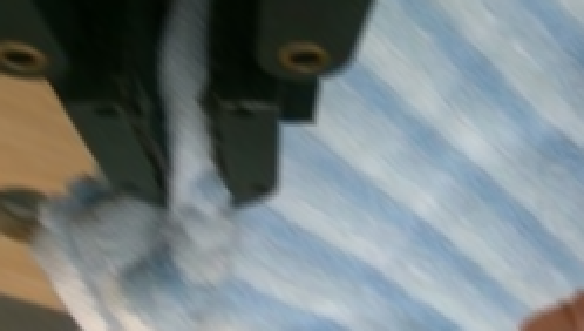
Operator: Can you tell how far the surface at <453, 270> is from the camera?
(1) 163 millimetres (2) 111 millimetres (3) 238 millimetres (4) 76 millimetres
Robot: 1
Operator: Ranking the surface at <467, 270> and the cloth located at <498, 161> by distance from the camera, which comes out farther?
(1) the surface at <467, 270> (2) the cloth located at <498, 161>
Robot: 1
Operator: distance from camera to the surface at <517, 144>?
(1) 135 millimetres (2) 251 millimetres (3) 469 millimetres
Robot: 1
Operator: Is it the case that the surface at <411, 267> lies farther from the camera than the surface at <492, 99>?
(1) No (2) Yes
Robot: 2
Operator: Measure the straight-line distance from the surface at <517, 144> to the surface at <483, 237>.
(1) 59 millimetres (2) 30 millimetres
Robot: 2
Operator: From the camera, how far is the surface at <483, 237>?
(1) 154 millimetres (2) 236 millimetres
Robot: 1
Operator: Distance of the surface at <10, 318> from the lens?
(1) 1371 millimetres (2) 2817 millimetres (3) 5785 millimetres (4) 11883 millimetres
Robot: 1
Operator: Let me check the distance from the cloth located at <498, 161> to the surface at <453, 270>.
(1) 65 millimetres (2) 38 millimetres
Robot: 2
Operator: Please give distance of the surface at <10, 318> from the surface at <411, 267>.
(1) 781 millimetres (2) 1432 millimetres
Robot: 2
